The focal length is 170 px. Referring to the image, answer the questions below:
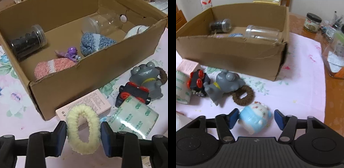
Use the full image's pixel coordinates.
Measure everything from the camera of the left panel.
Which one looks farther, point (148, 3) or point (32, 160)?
point (148, 3)

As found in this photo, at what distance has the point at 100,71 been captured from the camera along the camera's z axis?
250 millimetres

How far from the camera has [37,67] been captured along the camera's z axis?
29.0 centimetres

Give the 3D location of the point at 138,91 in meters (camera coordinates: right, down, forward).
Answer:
(0.086, 0.012, 0.248)

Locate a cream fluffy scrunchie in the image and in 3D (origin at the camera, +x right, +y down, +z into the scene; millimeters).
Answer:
(71, 121), at (-11, 33, 145)

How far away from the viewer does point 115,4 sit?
0.38 m

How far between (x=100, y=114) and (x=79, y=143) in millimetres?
117

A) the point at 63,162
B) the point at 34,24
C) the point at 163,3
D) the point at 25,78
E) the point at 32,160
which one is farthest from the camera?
the point at 163,3

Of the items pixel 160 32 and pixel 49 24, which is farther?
pixel 49 24

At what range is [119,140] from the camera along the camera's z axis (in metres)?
0.11

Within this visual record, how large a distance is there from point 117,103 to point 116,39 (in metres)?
0.18

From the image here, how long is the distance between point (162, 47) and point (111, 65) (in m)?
0.21

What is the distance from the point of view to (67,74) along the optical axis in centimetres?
20.3

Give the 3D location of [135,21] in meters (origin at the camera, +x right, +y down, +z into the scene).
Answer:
(0.123, -0.150, 0.365)

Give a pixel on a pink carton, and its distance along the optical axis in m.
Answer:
(98, 102), 0.256 m

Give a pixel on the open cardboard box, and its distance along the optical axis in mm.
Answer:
(63, 90), 224 mm

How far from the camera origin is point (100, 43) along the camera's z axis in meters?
0.32

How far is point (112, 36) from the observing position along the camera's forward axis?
394 millimetres

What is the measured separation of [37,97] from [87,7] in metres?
0.32

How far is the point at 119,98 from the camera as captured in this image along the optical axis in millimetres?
258
